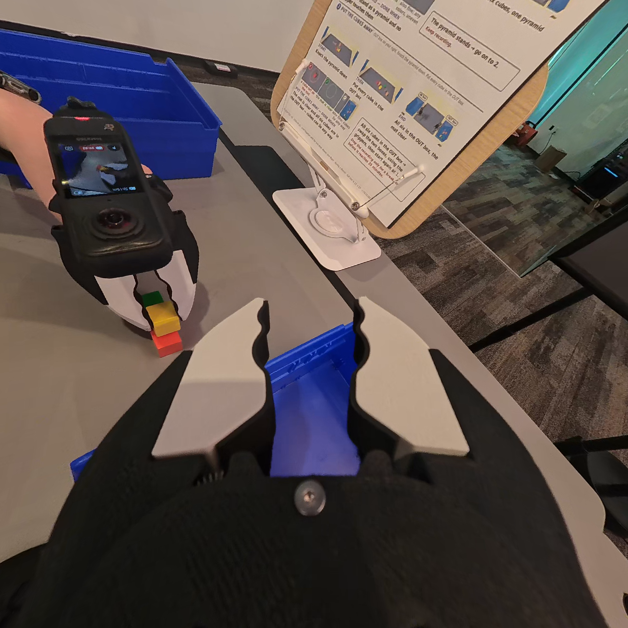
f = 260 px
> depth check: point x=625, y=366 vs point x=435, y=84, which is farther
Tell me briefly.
Point x=625, y=366.
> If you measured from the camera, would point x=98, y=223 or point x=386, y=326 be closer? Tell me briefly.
Point x=386, y=326, by the look of it.
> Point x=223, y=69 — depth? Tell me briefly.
Looks like 2.41 m.
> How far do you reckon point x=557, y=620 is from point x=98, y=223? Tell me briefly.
About 0.20 m apart.
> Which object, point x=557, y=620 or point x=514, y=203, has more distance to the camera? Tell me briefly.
Point x=514, y=203 lies farther out.
